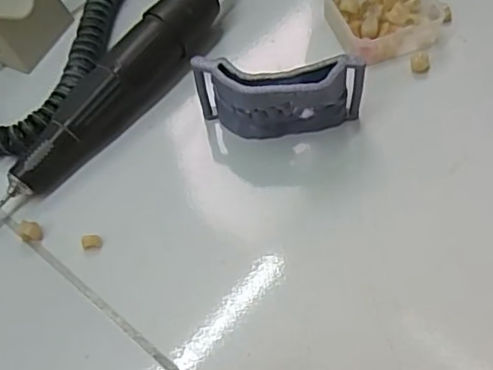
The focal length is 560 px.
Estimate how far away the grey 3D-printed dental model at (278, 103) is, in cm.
27.8
